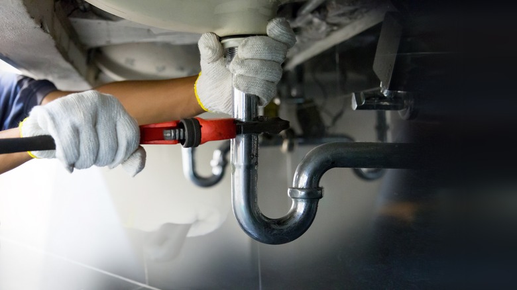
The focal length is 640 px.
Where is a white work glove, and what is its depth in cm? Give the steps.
Position in the image: (87, 132)
Endpoints: (28, 117), (144, 150)
Apparent span = √((144 - 28)² + (150 - 117)²) = 121 px
Physical span ≈ 13.2 cm
Depth = focal length · physical span / apparent span = 640 · 13.2 / 121 = 69.8 cm
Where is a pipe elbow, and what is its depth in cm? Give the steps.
Position in the image: (280, 224)
Endpoints: (242, 229), (315, 215)
Apparent span = √((315 - 242)² + (229 - 215)²) = 74 px
Physical span ≈ 9.6 cm
Depth = focal length · physical span / apparent span = 640 · 9.6 / 74 = 83.0 cm
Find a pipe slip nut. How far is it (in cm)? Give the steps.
Position in the image: (305, 193)
Endpoints: (287, 192), (322, 193)
Apparent span = √((322 - 287)² + (193 - 192)²) = 35 px
Physical span ≈ 4.5 cm
Depth = focal length · physical span / apparent span = 640 · 4.5 / 35 = 82.3 cm
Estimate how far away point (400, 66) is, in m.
0.828
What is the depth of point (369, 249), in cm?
97.1
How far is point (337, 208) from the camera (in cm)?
106.0
